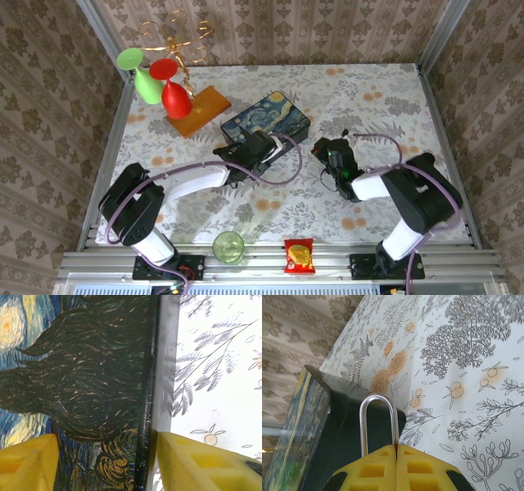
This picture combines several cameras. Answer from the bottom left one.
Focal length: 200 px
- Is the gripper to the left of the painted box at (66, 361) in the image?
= No.
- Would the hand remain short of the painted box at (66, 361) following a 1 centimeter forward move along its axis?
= Yes.
